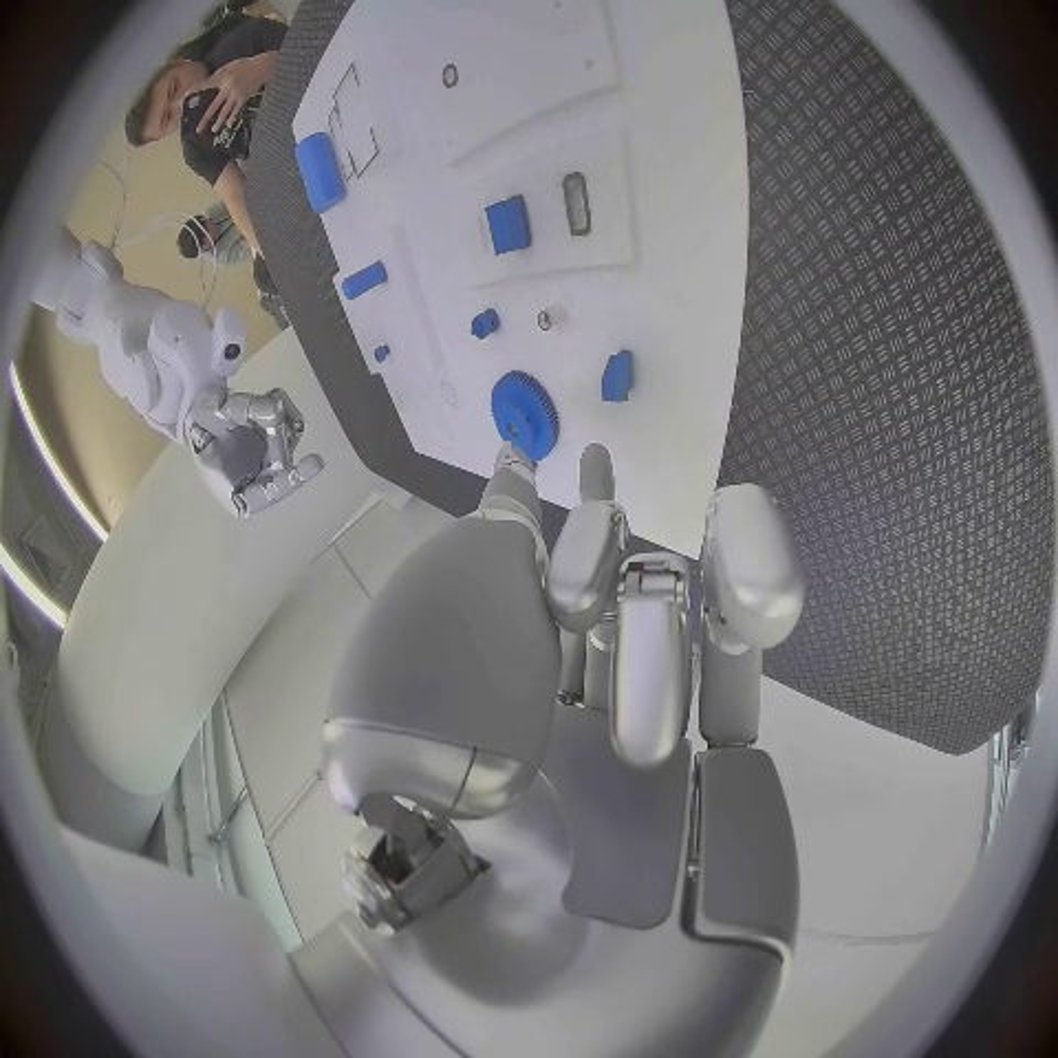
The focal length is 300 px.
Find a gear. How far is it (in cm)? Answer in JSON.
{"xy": [523, 411], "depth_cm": 21.3}
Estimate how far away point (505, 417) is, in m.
0.23
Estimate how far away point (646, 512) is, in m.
0.22
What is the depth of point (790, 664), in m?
0.21
